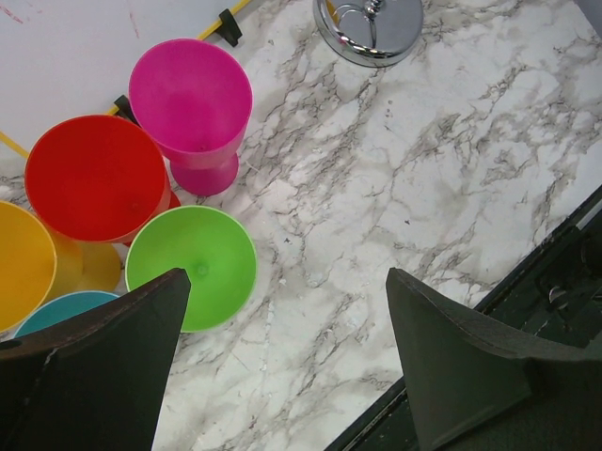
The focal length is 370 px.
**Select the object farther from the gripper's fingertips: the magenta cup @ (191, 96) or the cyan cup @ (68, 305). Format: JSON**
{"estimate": "magenta cup"}

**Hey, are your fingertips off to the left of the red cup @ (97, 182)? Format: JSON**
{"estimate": false}

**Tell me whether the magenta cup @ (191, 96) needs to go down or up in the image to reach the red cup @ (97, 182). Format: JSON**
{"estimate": "down"}

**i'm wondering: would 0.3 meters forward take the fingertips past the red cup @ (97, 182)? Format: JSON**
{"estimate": true}

